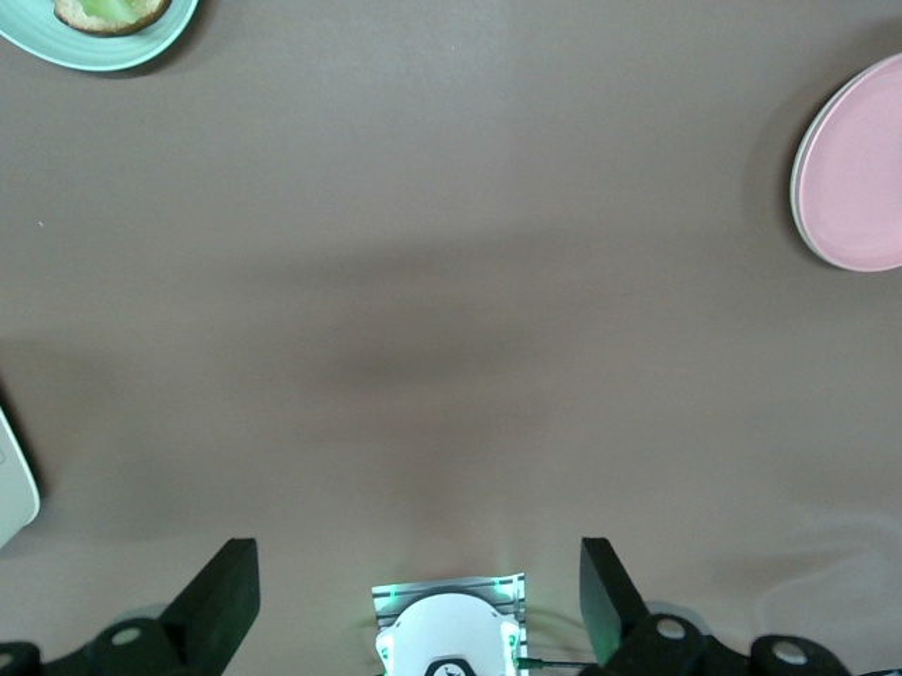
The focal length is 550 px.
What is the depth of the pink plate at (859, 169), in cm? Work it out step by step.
Actual size ≈ 17.7 cm
Opposite edges: (845, 83), (845, 269)
Size in the image = 269 - 83 = 186 px
Distance = focal length × actual size / size in the image = 550 × 17.7 / 186 = 52.3 cm
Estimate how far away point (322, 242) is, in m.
0.520
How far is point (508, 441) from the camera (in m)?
0.619
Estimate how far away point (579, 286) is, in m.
0.555
